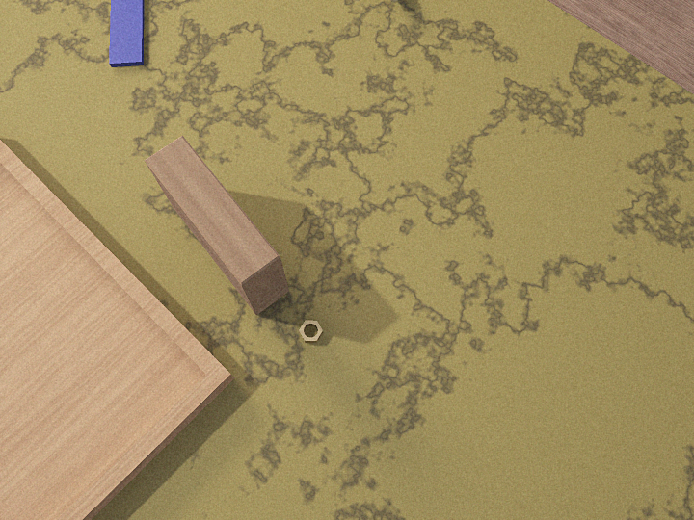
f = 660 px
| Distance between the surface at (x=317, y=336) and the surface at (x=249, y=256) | 6.0 cm |
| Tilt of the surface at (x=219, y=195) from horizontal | 0° |
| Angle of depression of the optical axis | 72° |
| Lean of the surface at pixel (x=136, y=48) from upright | 88° |
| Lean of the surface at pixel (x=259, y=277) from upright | 1° |
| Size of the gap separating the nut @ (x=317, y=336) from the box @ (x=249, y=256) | 1.7 cm |
